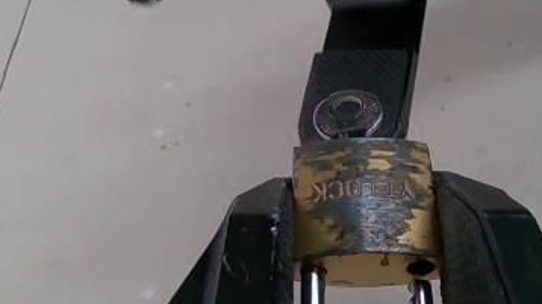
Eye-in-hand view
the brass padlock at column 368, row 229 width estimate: 0.9 inches
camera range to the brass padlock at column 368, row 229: 3.5 inches
